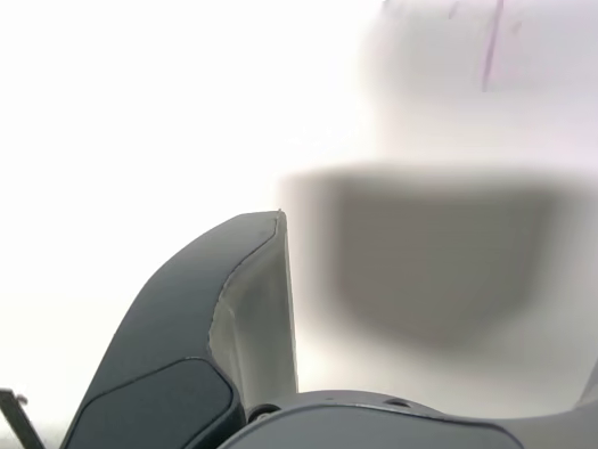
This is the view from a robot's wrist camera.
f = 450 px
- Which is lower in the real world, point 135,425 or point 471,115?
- Point 471,115.
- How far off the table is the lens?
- 0.18 meters.
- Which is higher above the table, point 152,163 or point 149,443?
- Point 149,443.
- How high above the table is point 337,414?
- 0.14 meters.
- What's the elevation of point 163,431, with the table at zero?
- 0.14 meters.
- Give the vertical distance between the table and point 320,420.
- 0.14 meters.
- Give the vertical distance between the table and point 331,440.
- 0.15 meters.
